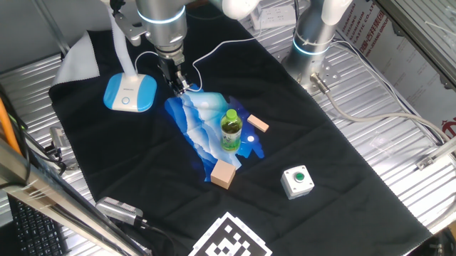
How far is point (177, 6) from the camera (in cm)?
67.3
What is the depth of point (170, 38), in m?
0.728
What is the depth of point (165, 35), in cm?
71.9
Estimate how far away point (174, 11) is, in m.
0.674
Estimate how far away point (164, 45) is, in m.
0.742
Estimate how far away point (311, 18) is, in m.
0.980
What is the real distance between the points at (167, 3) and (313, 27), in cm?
51.6
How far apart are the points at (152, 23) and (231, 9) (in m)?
0.181
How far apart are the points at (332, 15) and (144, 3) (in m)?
0.552
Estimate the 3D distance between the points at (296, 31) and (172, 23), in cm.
51.4
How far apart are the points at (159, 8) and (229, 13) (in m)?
0.141
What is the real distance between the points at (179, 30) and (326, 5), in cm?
43.2
